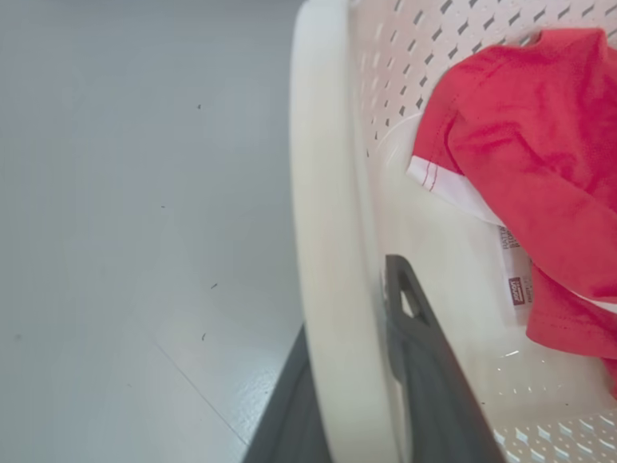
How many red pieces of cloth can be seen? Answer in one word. One
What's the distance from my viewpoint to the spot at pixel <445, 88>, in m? 0.186 m.
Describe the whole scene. A white laundry-style basket with small holes in its sides stands on a plain grey surface, with a red piece of fabric inside it. Dark gripper fingers reach in from the bottom of the view on either side of the basket's pale rim.
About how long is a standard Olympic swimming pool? 50 metres
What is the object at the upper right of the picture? It is a red piece of fabric, likely a garment, with a white trim and a tag.
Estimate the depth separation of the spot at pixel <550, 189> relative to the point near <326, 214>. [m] 0.109 m.
